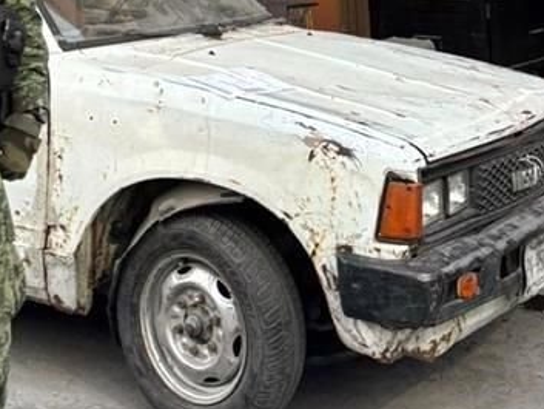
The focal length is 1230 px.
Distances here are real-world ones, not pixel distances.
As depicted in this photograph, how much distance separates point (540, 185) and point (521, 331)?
1.01 metres

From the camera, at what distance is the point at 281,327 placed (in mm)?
3850

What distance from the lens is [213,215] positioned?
4.00m

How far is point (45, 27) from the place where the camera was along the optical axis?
14.0 ft

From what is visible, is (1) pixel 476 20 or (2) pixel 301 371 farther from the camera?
(1) pixel 476 20

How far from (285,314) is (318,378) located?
2.90 feet

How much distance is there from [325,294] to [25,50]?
1.24 metres

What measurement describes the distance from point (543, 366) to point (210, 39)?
175 cm

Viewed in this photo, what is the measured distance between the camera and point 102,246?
4.24m

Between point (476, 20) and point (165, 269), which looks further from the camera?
point (476, 20)

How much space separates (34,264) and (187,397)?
28.0 inches

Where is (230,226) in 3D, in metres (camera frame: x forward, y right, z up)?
(3.94, -0.13, -0.07)

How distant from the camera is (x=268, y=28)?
5.01 metres

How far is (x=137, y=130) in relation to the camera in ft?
13.1

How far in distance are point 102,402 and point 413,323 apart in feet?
4.14

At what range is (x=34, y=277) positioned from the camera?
169 inches

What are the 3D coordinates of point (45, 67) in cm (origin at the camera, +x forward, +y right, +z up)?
(319, -59, 36)

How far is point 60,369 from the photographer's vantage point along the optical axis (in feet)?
15.2

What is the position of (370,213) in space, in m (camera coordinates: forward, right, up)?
(3.66, 0.28, -0.02)

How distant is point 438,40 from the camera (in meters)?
8.91
